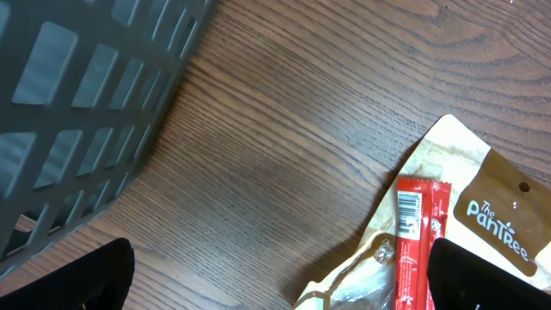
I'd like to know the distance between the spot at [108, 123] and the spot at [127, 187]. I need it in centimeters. 10.9 centimeters
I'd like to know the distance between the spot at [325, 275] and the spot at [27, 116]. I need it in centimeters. 21.8 centimeters
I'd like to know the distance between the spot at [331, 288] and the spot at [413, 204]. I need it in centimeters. 8.8 centimeters
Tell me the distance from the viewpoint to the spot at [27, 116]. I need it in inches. 3.6 inches
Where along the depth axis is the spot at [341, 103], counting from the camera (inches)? 8.6 inches
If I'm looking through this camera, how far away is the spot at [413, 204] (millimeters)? 194 millimeters
